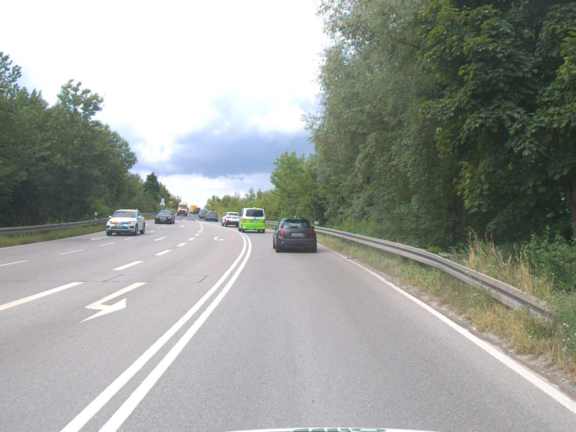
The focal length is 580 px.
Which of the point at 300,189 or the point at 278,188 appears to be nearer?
the point at 300,189

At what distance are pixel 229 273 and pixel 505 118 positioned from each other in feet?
25.6

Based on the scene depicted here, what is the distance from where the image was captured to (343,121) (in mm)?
24918

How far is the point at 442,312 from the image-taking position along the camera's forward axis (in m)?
9.22

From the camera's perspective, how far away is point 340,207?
4441 centimetres

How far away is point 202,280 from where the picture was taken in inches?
546

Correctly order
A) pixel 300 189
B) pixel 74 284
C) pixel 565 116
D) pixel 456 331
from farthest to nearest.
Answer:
pixel 300 189 > pixel 74 284 > pixel 565 116 > pixel 456 331

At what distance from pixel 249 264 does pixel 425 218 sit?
7.10 m

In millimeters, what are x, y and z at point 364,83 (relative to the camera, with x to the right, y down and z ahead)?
(2812, -4625, 21180)

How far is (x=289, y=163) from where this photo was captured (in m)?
60.6

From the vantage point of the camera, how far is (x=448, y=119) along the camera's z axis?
13.6 metres

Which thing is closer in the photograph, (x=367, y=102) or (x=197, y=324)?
(x=197, y=324)

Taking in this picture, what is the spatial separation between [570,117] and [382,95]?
376 inches

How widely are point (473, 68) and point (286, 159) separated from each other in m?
48.4

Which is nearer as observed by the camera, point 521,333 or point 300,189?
point 521,333

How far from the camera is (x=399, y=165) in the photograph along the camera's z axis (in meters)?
21.3

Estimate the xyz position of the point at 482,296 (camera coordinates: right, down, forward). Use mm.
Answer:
(2998, 1188, 8885)

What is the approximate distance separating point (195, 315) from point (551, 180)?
9677mm

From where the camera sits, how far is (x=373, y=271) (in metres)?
16.4

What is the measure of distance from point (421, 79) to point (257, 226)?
28741 millimetres

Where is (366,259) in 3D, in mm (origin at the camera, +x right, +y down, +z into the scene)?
(2639, 1396, 19499)

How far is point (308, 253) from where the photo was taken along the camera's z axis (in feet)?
80.1

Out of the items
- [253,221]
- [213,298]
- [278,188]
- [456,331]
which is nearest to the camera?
[456,331]
